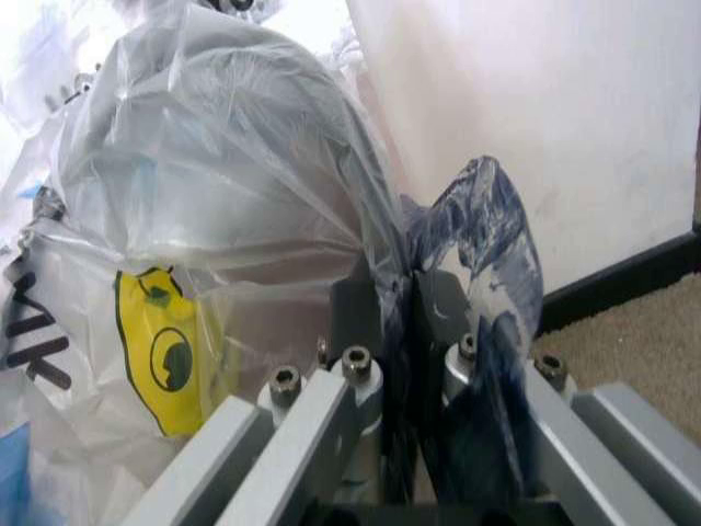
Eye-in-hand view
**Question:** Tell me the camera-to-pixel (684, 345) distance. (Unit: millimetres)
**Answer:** Around 426 mm.

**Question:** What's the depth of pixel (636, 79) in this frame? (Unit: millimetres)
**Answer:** Around 386 mm.

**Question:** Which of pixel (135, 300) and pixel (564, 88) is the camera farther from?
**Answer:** Pixel (564, 88).

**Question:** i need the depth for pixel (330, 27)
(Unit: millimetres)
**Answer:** Around 316 mm.

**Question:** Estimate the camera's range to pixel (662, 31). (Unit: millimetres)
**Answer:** Around 368 mm.

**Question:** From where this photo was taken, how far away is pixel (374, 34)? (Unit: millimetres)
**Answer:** Around 362 mm.

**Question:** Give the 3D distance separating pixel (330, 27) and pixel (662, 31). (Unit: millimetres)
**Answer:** Around 349 mm.

